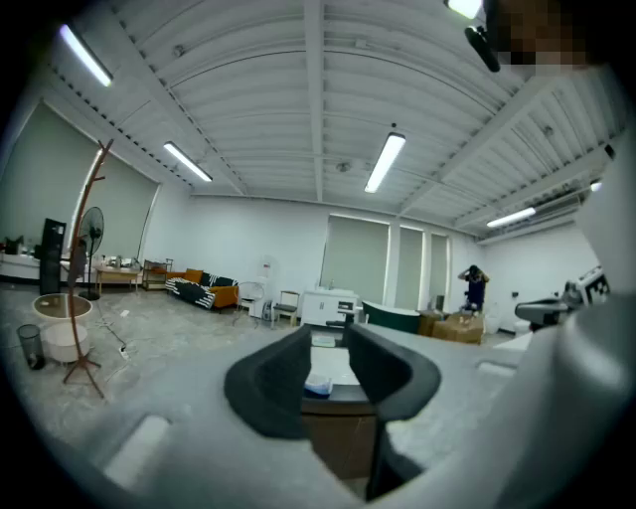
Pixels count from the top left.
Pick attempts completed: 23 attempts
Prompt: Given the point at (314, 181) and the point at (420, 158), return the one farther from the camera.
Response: the point at (314, 181)

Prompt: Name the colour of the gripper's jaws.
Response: The gripper's jaws are black.

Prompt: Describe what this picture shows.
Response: A fisheye view past a gripper's dark jaws shows a large white-walled room with a beamed ceiling, strip lights, an orange sofa, a coat stand, fans, cardboard boxes and a person standing in the background.

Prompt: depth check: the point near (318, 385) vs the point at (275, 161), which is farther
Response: the point at (275, 161)

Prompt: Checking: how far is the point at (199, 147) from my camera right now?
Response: 1.60 meters

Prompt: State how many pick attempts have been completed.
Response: 23 pick attempts have been completed.

